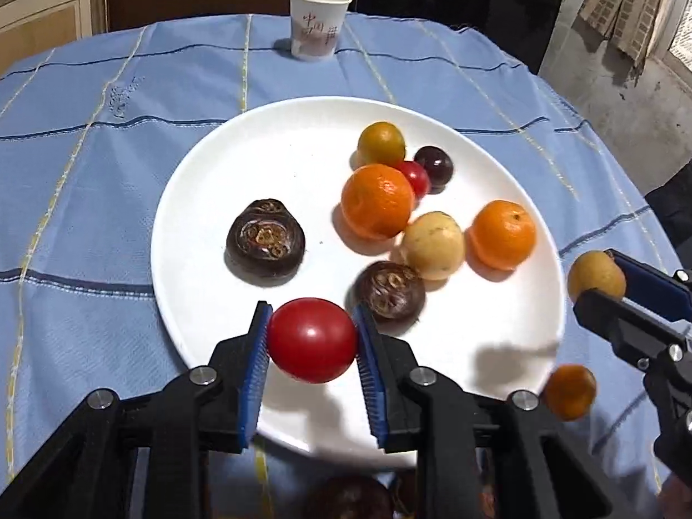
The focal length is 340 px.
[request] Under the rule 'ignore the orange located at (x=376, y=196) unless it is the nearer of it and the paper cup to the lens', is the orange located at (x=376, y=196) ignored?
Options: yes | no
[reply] no
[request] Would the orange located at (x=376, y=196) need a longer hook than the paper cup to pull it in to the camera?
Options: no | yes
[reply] no
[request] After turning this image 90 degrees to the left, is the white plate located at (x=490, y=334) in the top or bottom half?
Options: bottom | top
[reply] top
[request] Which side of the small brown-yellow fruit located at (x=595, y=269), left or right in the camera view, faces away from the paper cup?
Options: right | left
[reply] right
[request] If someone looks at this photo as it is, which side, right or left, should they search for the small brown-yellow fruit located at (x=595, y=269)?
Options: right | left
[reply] right
